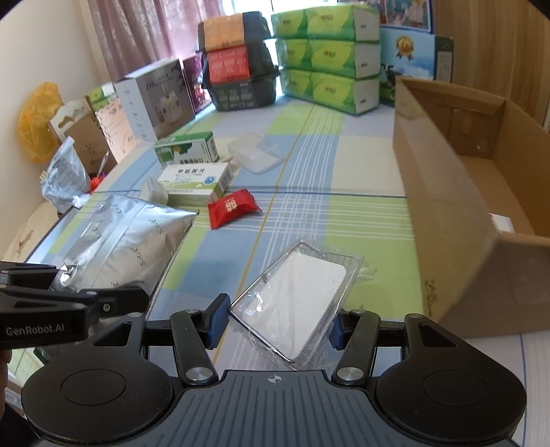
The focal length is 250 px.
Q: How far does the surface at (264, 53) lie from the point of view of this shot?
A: approx. 50.2 centimeters
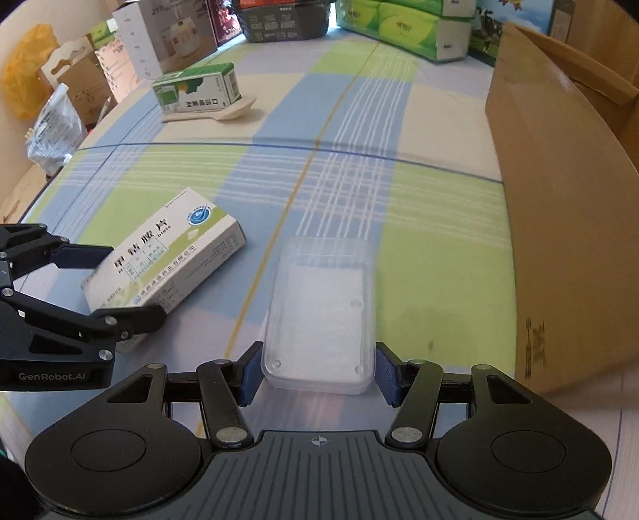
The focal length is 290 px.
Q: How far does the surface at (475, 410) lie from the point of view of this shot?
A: approx. 6.3 centimeters
